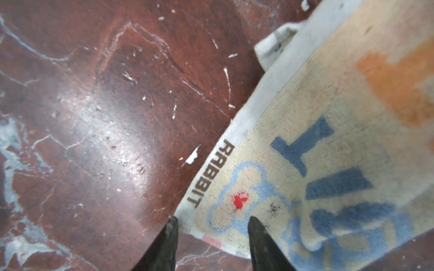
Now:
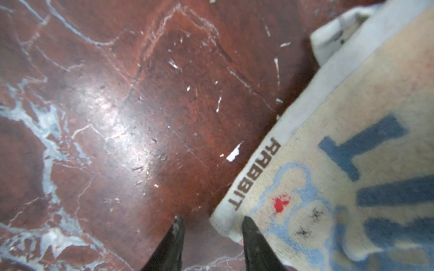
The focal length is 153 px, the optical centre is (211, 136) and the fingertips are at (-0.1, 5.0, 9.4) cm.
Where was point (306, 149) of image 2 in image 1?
[258, 149]
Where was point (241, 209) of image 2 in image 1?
[201, 206]
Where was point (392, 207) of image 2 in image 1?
[326, 198]
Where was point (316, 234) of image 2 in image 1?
[274, 227]
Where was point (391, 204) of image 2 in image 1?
[326, 196]
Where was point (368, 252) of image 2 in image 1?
[317, 241]
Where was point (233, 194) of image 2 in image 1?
[191, 193]
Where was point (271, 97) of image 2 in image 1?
[223, 103]
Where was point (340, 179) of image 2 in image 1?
[293, 176]
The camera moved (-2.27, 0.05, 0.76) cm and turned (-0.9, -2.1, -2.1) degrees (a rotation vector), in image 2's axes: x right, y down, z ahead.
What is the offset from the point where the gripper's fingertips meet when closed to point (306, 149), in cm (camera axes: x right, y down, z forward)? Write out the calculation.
Match in image 1: (258, 149)
Lens distortion: small
Corrected for the turn = (258, 149) rotated by (0.9, 2.1, 2.1) degrees = (264, 149)
Parallax in x = 264 - 306 = -42 px
Pixels from centre = 264 - 211 = 53 px
Depth = (focal length · move right - pixels from centre · move ahead) / parallax = (153 · (-2.27) - 53 · 0.76) / (-42) = (-347.31 - 40.28) / (-42) = -387.59 / (-42) = 9.2 cm
Right of the camera = (x - centre x) · depth / focal length = (306 - 211) · 9.2 / 153 = 5.7 cm
Down from the camera = (y - centre y) · depth / focal length = (149 - 136) · 9.2 / 153 = 0.8 cm
From the fingertips = (right, down, depth) - fingertips = (5.7, 0.8, 9.2) - (-0.1, 5.0, 9.4) = (5.8, -4.2, -0.2) cm
Between the fingers? no
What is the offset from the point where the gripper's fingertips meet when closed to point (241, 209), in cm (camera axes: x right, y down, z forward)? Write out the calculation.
Match in image 1: (201, 206)
Lens distortion: small
Corrected for the turn = (201, 206) rotated by (0.9, 2.1, 2.1) degrees = (204, 203)
Parallax in x = 204 - 241 = -37 px
Pixels from centre = 204 - 211 = -7 px
Depth = (focal length · move right - pixels from centre · move ahead) / parallax = (153 · (-2.27) - (-7) · 0.76) / (-37) = (-347.31 - (-5.32)) / (-37) = -341.99 / (-37) = 9.2 cm
Right of the camera ≈ 1.8 cm
Down from the camera ≈ 4.1 cm
From the fingertips = (right, down, depth) - fingertips = (1.8, 4.1, 9.2) - (-0.1, 5.0, 9.4) = (1.9, -0.9, -0.2) cm
Between the fingers? yes
